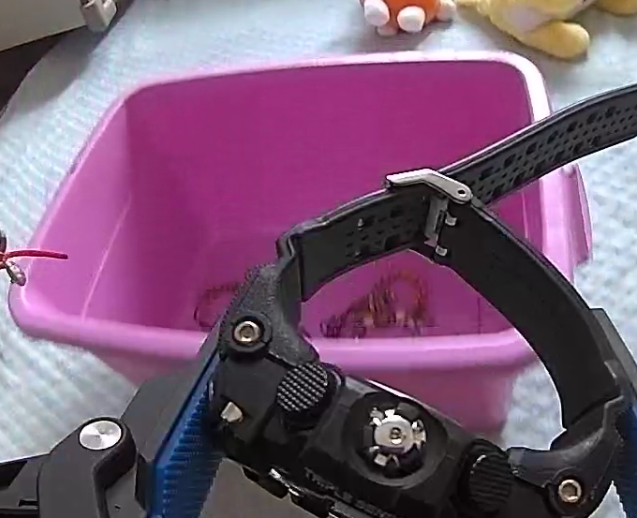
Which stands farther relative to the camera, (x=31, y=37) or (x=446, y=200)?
(x=31, y=37)

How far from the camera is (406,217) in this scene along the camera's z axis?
0.113 meters

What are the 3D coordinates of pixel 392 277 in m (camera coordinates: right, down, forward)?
(0.066, 0.017, 0.520)

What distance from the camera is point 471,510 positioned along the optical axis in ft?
0.244

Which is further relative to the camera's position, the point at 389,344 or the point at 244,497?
the point at 244,497

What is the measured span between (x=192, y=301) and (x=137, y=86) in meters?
0.209

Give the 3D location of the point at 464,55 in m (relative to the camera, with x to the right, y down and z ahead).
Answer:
(0.107, -0.151, 0.402)

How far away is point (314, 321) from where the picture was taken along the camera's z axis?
511 mm

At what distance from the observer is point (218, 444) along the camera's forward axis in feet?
0.306

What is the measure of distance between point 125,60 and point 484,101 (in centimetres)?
69.4

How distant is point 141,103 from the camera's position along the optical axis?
481mm

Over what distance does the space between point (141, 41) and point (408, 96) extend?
2.180 feet

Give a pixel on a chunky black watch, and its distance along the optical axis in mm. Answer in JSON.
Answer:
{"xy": [401, 439], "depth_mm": 77}

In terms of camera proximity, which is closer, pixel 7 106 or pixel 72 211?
pixel 72 211

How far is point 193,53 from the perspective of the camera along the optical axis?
848 mm

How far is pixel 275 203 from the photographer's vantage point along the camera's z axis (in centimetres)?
55.8

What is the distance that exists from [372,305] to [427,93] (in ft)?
0.625

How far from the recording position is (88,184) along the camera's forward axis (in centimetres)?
43.8
